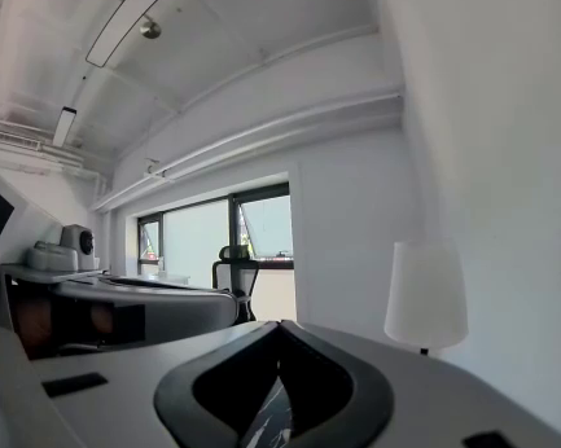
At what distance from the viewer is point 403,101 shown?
1.14 m

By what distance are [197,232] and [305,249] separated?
186.7 centimetres

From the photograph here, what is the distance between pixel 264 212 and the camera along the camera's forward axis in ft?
7.88

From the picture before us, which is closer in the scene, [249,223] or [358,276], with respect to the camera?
[358,276]

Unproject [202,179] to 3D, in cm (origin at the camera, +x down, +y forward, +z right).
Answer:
(-59.1, 246.5, -102.6)

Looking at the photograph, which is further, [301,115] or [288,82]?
[288,82]

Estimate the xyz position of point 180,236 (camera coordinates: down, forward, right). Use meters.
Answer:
(0.199, 3.028, -1.640)

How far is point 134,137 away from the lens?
3311mm

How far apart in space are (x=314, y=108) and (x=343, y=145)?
0.49 metres

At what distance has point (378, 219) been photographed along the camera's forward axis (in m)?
1.44

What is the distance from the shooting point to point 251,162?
209.5 cm

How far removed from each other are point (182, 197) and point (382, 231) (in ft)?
8.39

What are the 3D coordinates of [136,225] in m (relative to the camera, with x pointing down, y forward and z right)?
(0.032, 3.680, -3.083)

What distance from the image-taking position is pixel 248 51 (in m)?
1.87

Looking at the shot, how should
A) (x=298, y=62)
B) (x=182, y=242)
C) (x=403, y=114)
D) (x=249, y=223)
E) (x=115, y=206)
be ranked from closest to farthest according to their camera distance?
(x=403, y=114)
(x=298, y=62)
(x=249, y=223)
(x=182, y=242)
(x=115, y=206)

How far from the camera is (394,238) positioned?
4.475 feet

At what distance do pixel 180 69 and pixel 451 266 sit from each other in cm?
320.6

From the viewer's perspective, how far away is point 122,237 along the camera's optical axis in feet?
11.41

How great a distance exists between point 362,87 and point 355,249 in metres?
1.21

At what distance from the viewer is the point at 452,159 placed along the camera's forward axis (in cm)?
60.9

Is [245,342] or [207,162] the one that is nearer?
[245,342]

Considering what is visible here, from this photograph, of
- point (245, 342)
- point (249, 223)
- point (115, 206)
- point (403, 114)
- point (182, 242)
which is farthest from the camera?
point (115, 206)

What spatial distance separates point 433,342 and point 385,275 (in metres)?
1.27
